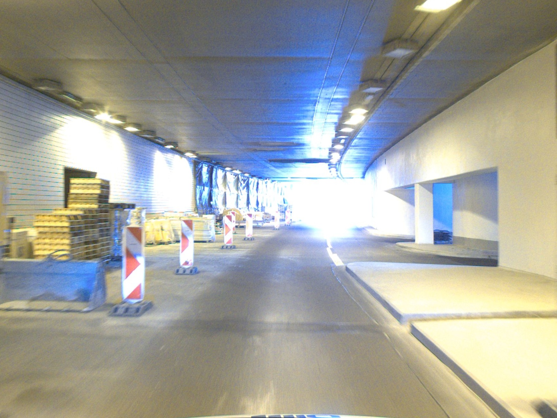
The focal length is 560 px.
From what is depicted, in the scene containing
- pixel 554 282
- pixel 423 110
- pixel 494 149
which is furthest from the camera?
pixel 423 110

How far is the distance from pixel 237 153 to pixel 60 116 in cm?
1733

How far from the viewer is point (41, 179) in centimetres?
1522

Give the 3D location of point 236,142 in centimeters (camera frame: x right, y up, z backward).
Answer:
(-209, 310, -2769)

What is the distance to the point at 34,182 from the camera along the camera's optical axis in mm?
14807

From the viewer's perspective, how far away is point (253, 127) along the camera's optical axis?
22.1 meters

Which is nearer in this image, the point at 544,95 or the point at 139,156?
the point at 544,95

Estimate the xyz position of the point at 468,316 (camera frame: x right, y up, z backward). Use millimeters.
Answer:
(2549, -1374, -7607)

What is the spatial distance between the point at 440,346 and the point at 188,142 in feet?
75.7

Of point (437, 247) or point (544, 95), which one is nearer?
point (544, 95)

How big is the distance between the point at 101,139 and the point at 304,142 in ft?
34.4

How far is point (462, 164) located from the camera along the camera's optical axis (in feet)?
53.1

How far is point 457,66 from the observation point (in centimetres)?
1235

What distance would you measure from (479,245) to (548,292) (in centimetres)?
1143

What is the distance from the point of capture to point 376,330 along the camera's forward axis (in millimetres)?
7109

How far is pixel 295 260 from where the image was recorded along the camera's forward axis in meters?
16.2

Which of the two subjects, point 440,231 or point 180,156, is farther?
point 180,156

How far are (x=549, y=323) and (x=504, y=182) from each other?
22.1 ft

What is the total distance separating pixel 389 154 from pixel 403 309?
23275 mm

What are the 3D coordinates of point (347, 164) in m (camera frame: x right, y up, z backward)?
(5.02, 3.09, -40.88)

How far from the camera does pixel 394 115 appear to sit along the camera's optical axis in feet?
62.3

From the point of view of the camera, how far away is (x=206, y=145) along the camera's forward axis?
2883 centimetres

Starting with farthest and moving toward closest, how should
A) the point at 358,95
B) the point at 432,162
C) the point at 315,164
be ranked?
1. the point at 315,164
2. the point at 432,162
3. the point at 358,95
